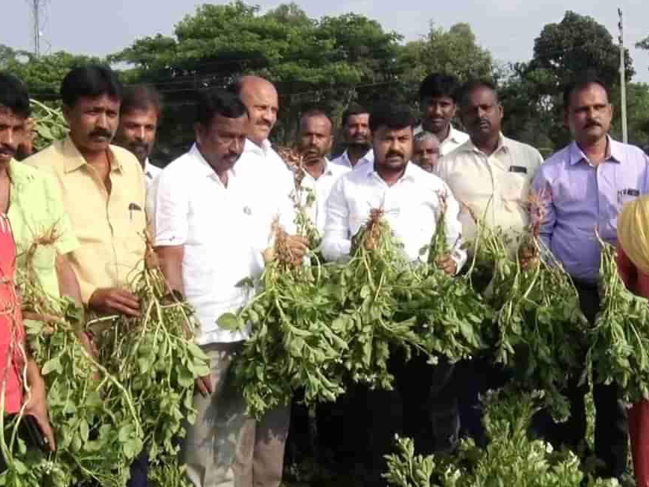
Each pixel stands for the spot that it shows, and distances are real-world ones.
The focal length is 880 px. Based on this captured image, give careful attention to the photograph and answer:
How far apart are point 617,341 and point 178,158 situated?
2203mm

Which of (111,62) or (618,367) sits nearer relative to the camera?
(618,367)

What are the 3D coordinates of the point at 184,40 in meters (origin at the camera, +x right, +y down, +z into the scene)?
(-6.14, -8.94, 38.85)

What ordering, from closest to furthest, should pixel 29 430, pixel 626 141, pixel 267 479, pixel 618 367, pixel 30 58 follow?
pixel 29 430, pixel 618 367, pixel 267 479, pixel 626 141, pixel 30 58

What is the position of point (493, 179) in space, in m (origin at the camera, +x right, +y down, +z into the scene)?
(1.00, -0.38, 5.14)

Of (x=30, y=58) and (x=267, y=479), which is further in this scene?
(x=30, y=58)

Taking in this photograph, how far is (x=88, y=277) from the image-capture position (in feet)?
12.9

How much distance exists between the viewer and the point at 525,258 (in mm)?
4345

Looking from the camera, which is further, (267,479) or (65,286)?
(267,479)

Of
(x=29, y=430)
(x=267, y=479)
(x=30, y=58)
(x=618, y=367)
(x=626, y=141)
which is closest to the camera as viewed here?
(x=29, y=430)

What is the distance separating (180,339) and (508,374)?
1797 mm

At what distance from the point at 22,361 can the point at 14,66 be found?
34.7 metres

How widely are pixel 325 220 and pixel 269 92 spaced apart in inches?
43.9

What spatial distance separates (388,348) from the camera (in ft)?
13.8

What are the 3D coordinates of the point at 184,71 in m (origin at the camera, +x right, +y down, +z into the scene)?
(-6.17, -7.56, 38.85)

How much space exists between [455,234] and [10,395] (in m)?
2.45

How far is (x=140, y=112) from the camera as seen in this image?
198 inches

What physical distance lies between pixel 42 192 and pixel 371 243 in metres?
1.51

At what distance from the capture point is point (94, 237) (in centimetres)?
399

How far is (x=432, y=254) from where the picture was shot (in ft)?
14.9

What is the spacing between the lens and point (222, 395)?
4.17 meters

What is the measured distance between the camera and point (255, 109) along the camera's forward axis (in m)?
5.42

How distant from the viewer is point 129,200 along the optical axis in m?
4.17
